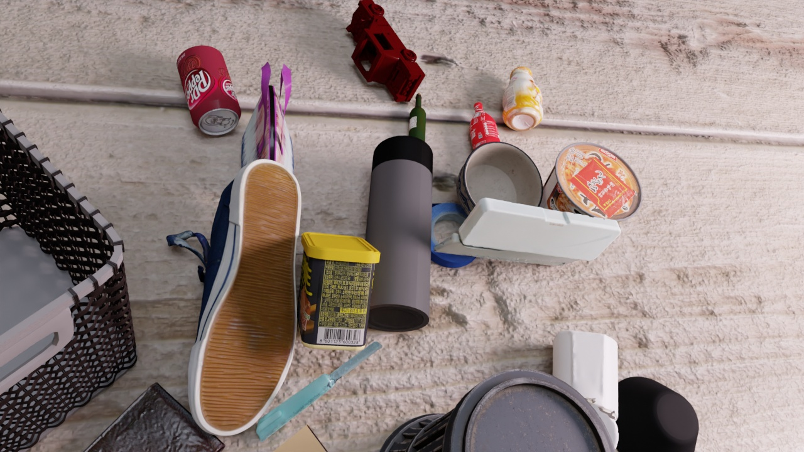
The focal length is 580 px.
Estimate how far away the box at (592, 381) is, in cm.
67.1
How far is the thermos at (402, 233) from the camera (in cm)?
72.4
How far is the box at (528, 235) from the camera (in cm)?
71.4
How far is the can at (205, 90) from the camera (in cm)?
77.0
